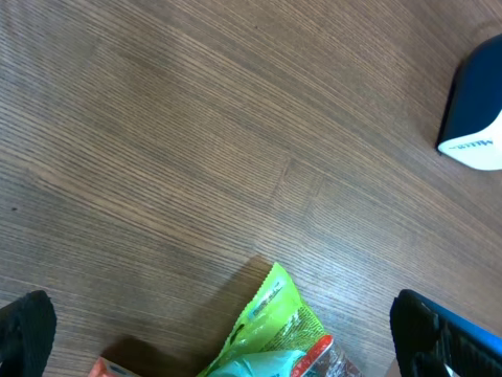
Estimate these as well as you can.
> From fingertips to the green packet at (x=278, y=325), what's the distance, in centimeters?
18.4 centimeters
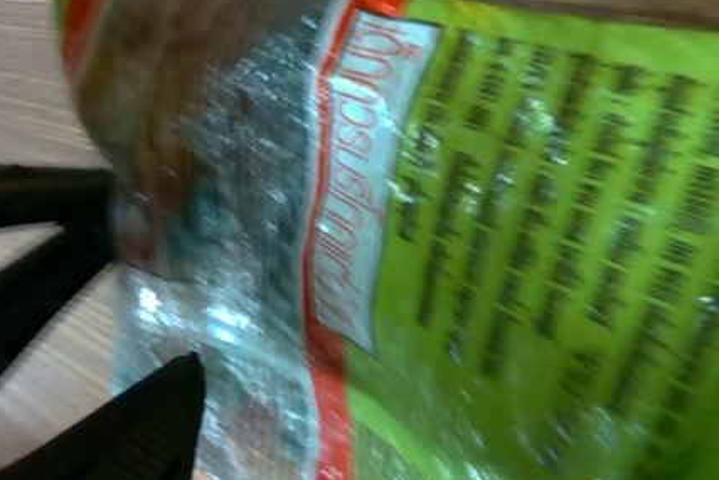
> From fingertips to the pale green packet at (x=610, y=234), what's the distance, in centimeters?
4.6 centimeters
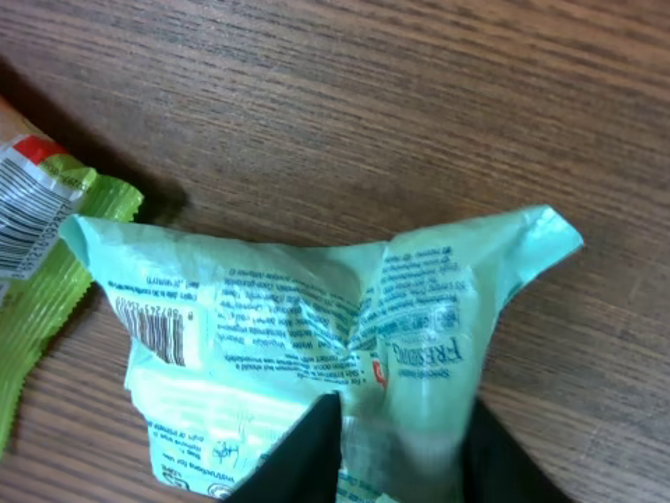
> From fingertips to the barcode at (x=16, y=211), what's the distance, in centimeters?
10.7 centimeters
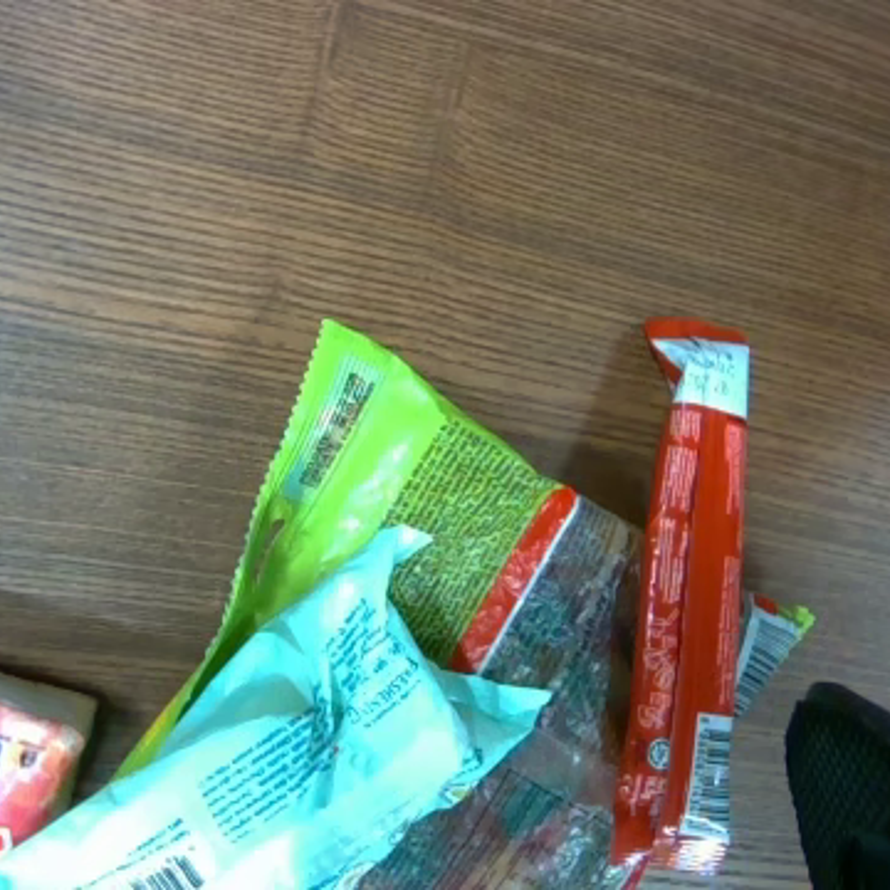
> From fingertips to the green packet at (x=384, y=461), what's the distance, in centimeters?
12.0 centimeters
